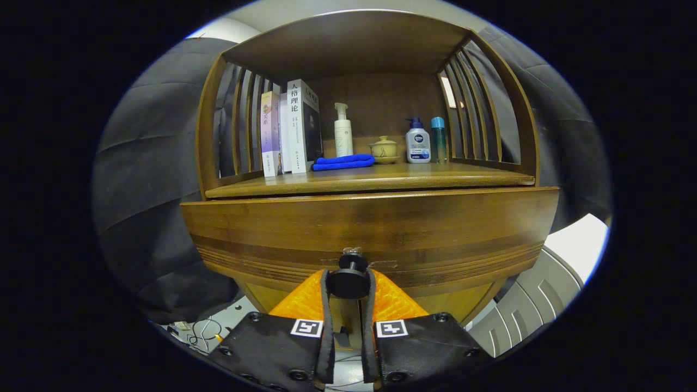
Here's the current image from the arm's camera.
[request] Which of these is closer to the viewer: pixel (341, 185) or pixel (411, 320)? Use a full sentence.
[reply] Of pixel (411, 320) and pixel (341, 185), the one nearer the lens is pixel (411, 320).
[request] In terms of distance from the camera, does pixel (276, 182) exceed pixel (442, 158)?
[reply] No.
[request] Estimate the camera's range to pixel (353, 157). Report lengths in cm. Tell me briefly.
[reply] Along the camera's viewing axis, pixel (353, 157) is 37.7 cm out.
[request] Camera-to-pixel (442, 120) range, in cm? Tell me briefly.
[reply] The depth at pixel (442, 120) is 37.1 cm.
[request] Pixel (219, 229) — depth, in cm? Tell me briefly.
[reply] The depth at pixel (219, 229) is 18.1 cm.
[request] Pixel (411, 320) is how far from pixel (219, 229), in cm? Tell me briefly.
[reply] Pixel (219, 229) and pixel (411, 320) sit about 23.3 cm from each other.
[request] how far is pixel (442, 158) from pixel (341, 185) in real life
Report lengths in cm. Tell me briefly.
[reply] The straight-line distance between pixel (341, 185) and pixel (442, 158) is 34.8 cm.
